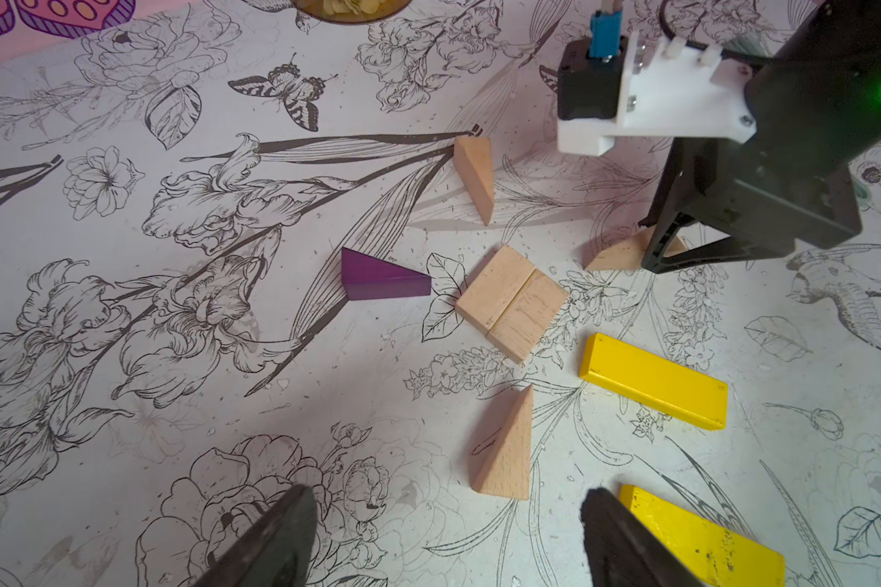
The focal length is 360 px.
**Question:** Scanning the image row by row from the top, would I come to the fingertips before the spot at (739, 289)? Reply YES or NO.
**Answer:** NO

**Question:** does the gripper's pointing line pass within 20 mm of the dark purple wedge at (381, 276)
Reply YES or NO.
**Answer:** NO

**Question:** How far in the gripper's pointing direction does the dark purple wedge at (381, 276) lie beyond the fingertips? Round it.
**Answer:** Approximately 0.15 m

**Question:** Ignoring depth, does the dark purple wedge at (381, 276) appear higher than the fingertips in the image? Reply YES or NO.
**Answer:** YES

